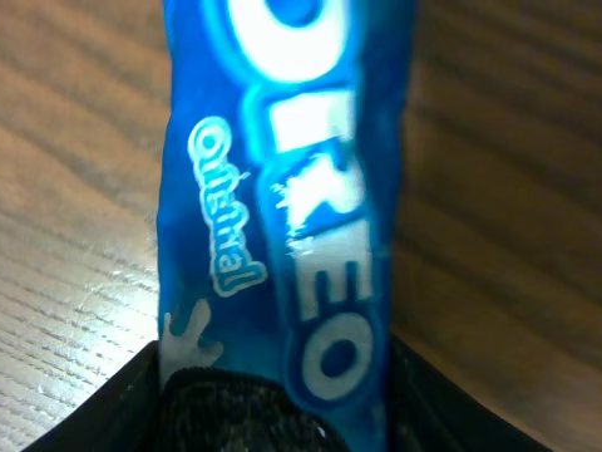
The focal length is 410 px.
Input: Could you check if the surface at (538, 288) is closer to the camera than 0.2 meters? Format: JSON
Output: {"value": true}
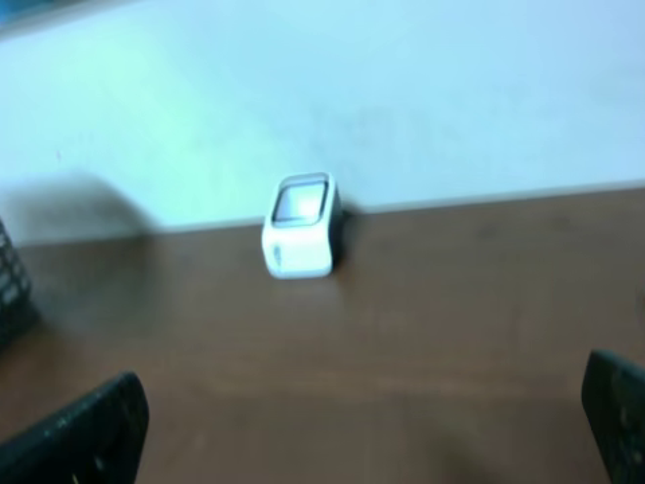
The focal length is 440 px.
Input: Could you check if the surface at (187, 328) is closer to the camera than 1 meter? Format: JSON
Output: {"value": true}
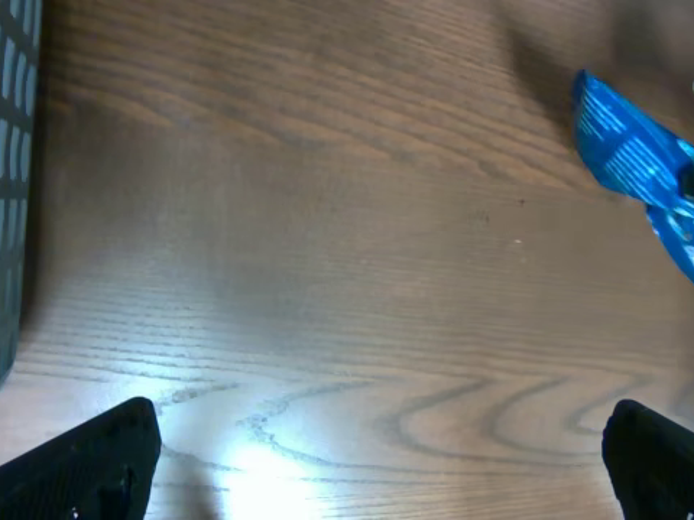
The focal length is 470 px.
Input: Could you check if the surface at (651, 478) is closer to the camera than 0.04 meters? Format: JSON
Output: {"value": false}
